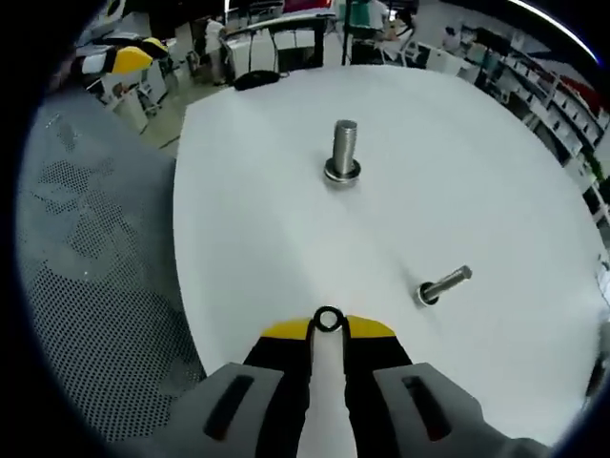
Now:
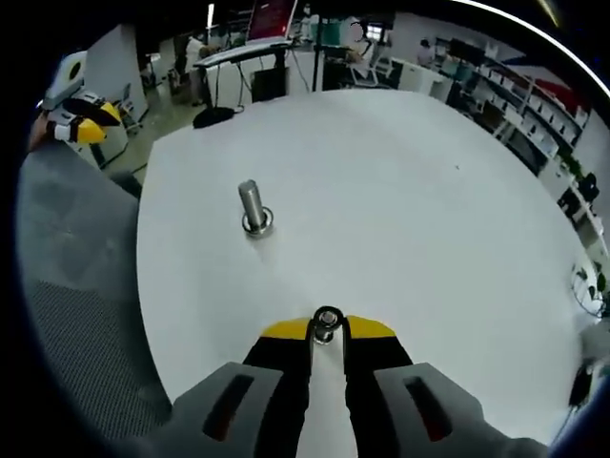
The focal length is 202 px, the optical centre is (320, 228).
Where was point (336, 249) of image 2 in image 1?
[423, 207]
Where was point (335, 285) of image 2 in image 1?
[428, 243]
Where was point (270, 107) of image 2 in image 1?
[312, 74]
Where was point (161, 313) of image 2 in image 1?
[209, 282]
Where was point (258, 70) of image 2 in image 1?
[288, 47]
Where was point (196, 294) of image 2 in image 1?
[263, 254]
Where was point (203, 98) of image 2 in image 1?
[225, 78]
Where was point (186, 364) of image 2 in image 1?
[245, 347]
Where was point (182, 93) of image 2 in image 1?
[203, 75]
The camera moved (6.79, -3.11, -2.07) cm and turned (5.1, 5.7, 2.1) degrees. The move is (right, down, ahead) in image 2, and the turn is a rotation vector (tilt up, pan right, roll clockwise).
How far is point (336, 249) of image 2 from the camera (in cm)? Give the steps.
In image 1: (423, 207)
Lens distortion: too large to triangulate
Depth by eye ≈ 21.9 cm
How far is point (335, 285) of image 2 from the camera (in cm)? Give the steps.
In image 1: (428, 243)
Lens distortion: too large to triangulate
Depth by eye ≈ 19.5 cm
